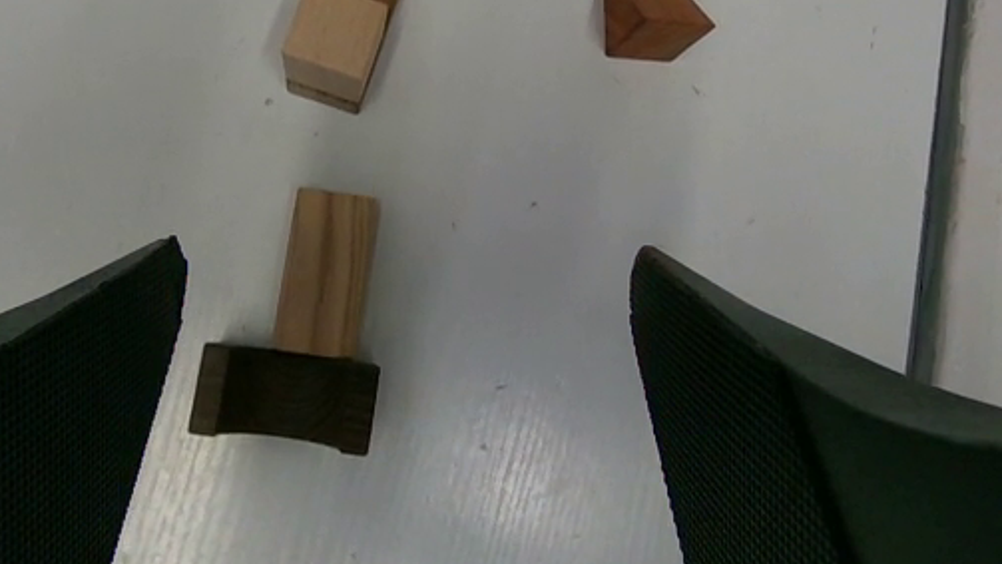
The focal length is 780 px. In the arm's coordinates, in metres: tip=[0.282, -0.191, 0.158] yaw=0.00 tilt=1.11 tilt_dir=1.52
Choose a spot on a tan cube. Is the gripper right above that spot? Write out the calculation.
Tan cube: at (337, 40)
Going straight down, the gripper lands at: (381, 302)
Error right in the image: about -0.019 m
Error up in the image: about 0.087 m
Image right, in the arm's axes = (cos(yaw), sin(yaw)) = (cos(0.00), sin(0.00)) = (1.000, 0.000)
Image up, in the arm's axes = (-sin(yaw), cos(yaw)) = (0.000, 1.000)
Move = error right * image right + error up * image up = -0.019 * (1.000, 0.000) + 0.087 * (0.000, 1.000) = (-0.019, 0.087) m
Target = tip + move = (0.282, -0.191) + (-0.019, 0.087) = (0.263, -0.104) m
Length of the move = sqrt((-0.019)^2 + 0.087^2) = 0.089 m
Lined up (within 0.02 m)? 0.089 >= 0.02, so no
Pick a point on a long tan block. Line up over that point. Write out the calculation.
Long tan block: at (327, 270)
Going straight down, the gripper lands at: (381, 302)
Error right in the image: about -0.021 m
Error up in the image: about 0.011 m
Image right, in the arm's axes = (cos(yaw), sin(yaw)) = (cos(0.00), sin(0.00)) = (1.000, 0.000)
Image up, in the arm's axes = (-sin(yaw), cos(yaw)) = (0.000, 1.000)
Move = error right * image right + error up * image up = -0.021 * (1.000, 0.000) + 0.011 * (0.000, 1.000) = (-0.021, 0.011) m
Target = tip + move = (0.282, -0.191) + (-0.021, 0.011) = (0.261, -0.180) m
Length of the move = sqrt((-0.021)^2 + 0.011^2) = 0.024 m
Lined up before moving (within 0.02 m)? 0.024 >= 0.02, so no
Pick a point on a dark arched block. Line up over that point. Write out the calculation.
Dark arched block: at (283, 395)
Going straight down, the gripper lands at: (381, 302)
Error right in the image: about -0.034 m
Error up in the image: about -0.033 m
Image right, in the arm's axes = (cos(yaw), sin(yaw)) = (cos(0.00), sin(0.00)) = (1.000, 0.000)
Image up, in the arm's axes = (-sin(yaw), cos(yaw)) = (0.000, 1.000)
Move = error right * image right + error up * image up = -0.034 * (1.000, 0.000) + (-0.033) * (0.000, 1.000) = (-0.034, -0.033) m
Target = tip + move = (0.282, -0.191) + (-0.034, -0.033) = (0.248, -0.224) m
Length of the move = sqrt((-0.034)^2 + (-0.033)^2) = 0.047 m
Lined up before moving (within 0.02 m)? 0.047 >= 0.02, so no
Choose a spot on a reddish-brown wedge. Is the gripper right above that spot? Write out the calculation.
Reddish-brown wedge: at (652, 14)
Going straight down, the gripper lands at: (381, 302)
Error right in the image: about 0.098 m
Error up in the image: about 0.106 m
Image right, in the arm's axes = (cos(yaw), sin(yaw)) = (cos(0.00), sin(0.00)) = (1.000, 0.000)
Image up, in the arm's axes = (-sin(yaw), cos(yaw)) = (0.000, 1.000)
Move = error right * image right + error up * image up = 0.098 * (1.000, 0.000) + 0.106 * (0.000, 1.000) = (0.098, 0.106) m
Target = tip + move = (0.282, -0.191) + (0.098, 0.106) = (0.380, -0.085) m
Length of the move = sqrt(0.098^2 + 0.106^2) = 0.144 m
Lined up (within 0.02 m)? 0.144 >= 0.02, so no
